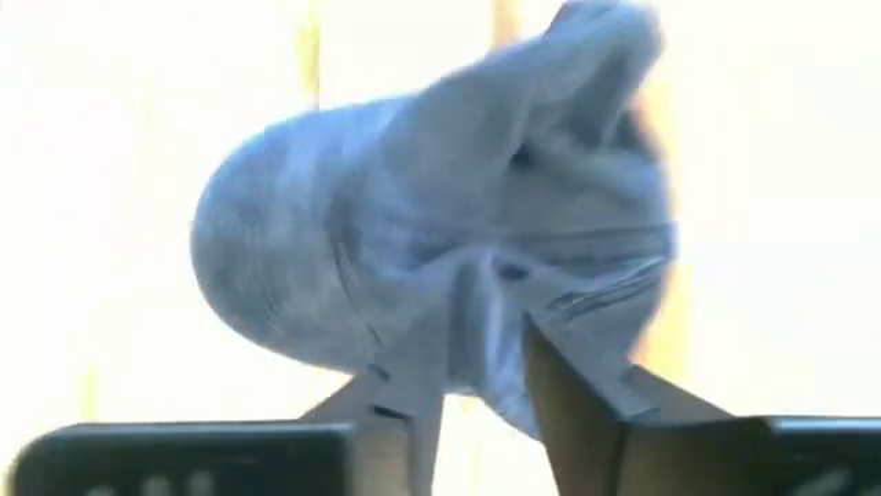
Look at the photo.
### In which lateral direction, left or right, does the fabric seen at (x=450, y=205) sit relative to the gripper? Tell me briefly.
From the hand's current position, the fabric seen at (x=450, y=205) is to the left.

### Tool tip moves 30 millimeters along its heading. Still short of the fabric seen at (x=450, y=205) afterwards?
yes

